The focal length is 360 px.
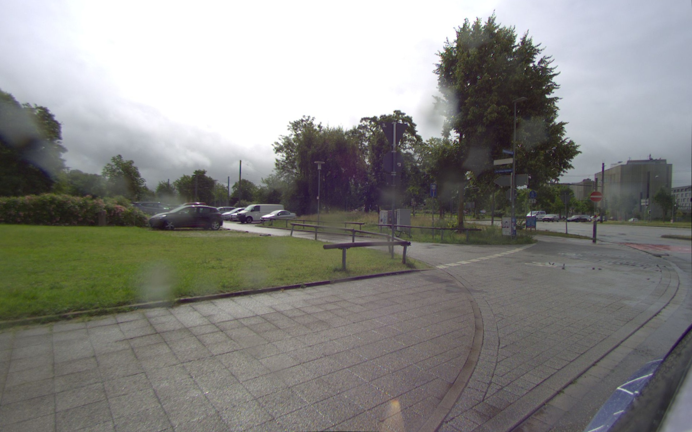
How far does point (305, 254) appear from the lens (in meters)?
9.61

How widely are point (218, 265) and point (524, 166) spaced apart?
25736mm

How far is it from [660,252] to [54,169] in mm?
74973

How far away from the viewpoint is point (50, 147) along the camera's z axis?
60729mm

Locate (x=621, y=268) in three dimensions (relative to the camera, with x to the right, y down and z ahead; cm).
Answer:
(756, 147, 966)

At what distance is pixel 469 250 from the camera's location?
42.9ft

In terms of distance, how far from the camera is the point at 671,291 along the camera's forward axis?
6986 millimetres

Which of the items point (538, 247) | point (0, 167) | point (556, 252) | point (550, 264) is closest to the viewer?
point (550, 264)

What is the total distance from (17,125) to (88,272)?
64784 millimetres

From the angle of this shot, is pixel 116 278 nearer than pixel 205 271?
Yes

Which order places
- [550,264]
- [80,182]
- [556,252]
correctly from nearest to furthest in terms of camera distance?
[550,264] → [556,252] → [80,182]

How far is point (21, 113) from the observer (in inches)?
2148

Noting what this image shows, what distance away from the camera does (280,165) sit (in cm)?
5007

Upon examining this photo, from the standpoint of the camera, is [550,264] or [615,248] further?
[615,248]

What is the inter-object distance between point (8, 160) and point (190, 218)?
54507 mm

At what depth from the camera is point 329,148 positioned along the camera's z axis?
3736 centimetres

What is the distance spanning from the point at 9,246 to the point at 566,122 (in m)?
32.4

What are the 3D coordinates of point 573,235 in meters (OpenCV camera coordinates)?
(15.08, 1.48, 23.22)

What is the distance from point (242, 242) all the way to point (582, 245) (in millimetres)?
15106

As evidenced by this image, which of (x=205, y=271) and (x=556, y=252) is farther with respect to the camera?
(x=556, y=252)

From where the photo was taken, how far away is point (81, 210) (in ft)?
63.4

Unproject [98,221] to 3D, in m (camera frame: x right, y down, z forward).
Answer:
(-13.11, 0.48, 19.32)

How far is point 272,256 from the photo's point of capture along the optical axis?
9065 millimetres
